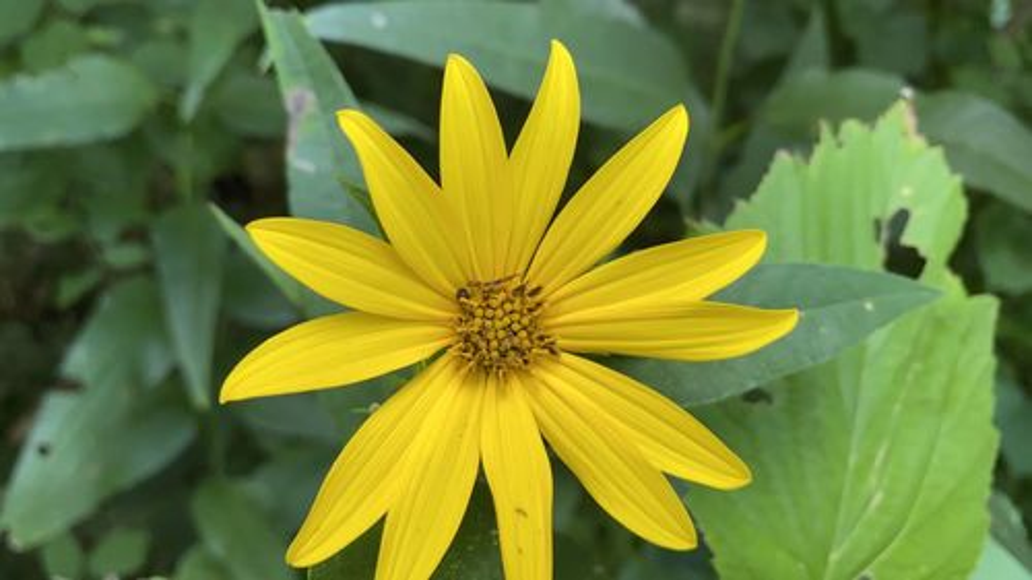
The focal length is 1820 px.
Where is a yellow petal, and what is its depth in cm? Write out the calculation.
Position in the image: (680, 333)
Opposite edges: (556, 339), (795, 323)
Span in the image = sqrt((795 - 556)^2 + (339 - 323)^2) = 240 px
Physical span: about 3.2 cm
Depth = focal length * physical span / span in the image = 1820 * 3.2 / 240 = 24.3 cm
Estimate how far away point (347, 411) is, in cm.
27.5
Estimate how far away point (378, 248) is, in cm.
24.1
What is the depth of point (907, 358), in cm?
28.7
